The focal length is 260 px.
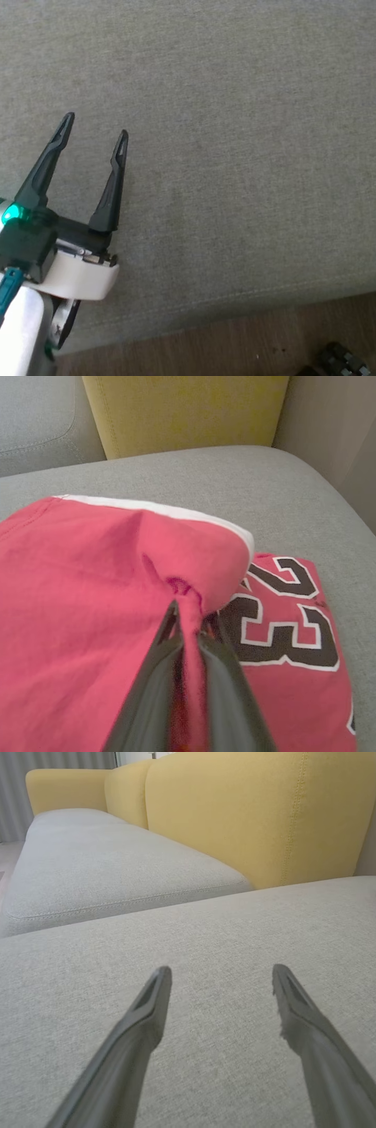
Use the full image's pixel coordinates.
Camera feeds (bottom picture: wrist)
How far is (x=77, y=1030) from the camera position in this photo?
183mm

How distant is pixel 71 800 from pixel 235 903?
2.584 m

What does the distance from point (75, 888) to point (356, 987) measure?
1.703 feet

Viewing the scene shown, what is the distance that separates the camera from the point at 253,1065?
151 millimetres

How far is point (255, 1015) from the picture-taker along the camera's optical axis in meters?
0.183

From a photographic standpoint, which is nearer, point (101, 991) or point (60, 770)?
point (101, 991)

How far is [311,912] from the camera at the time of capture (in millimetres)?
334

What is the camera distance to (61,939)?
0.308m

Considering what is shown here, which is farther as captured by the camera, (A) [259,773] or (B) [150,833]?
(B) [150,833]

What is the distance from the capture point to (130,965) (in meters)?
0.247

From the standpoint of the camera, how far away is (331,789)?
0.549 meters

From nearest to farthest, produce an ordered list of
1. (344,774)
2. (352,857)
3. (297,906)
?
(297,906), (344,774), (352,857)

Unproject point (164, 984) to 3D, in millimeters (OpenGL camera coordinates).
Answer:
(-8, -16, -94)

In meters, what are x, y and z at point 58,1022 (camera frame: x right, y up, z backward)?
(-0.092, -0.059, -0.190)

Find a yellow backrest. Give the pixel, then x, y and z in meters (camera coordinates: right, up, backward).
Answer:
(252, 814), at (0.166, 0.326, -0.661)

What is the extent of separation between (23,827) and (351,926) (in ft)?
11.984

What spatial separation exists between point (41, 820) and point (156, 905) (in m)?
1.526

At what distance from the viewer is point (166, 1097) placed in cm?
13.9
